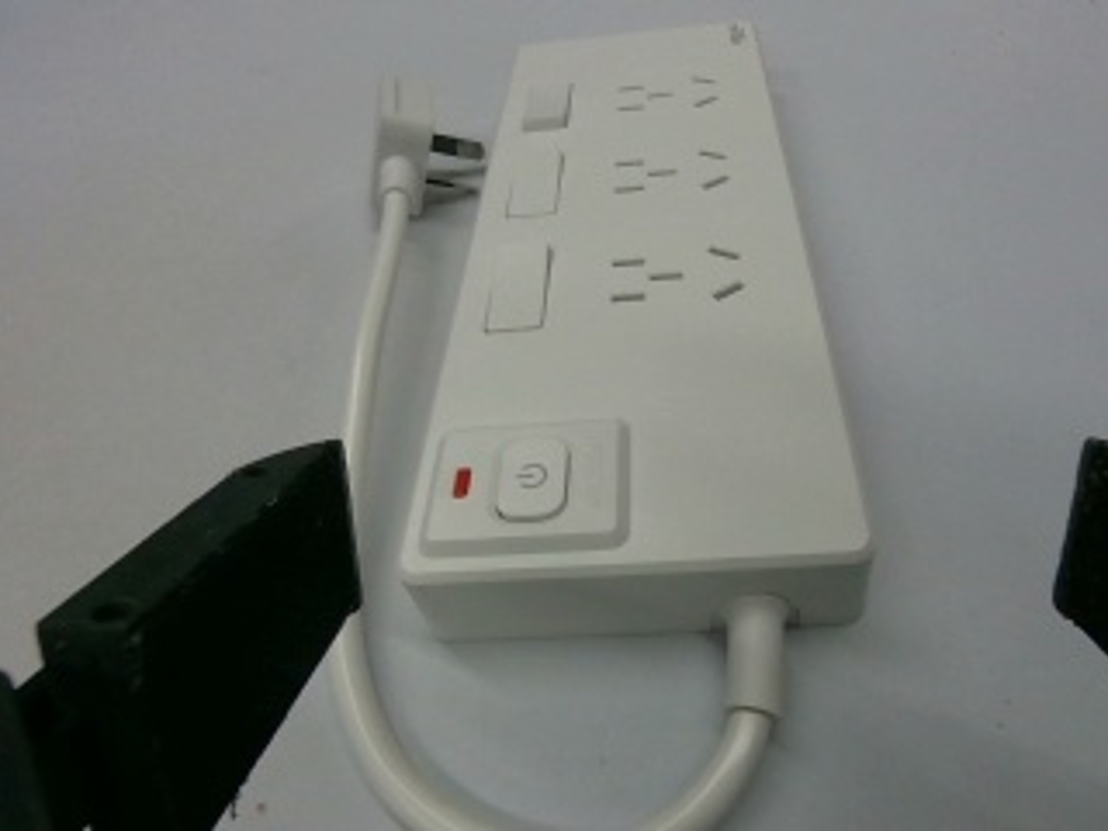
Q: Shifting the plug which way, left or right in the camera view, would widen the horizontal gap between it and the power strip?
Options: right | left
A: left
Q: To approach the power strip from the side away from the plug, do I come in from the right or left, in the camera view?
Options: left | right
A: right
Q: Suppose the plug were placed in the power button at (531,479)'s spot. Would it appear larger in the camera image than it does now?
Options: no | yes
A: yes
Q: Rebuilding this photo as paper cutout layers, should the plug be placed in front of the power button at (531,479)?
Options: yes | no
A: no
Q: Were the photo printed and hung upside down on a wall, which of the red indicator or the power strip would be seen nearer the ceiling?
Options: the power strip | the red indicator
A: the red indicator
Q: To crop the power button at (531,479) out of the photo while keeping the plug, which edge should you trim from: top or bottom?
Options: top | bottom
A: bottom
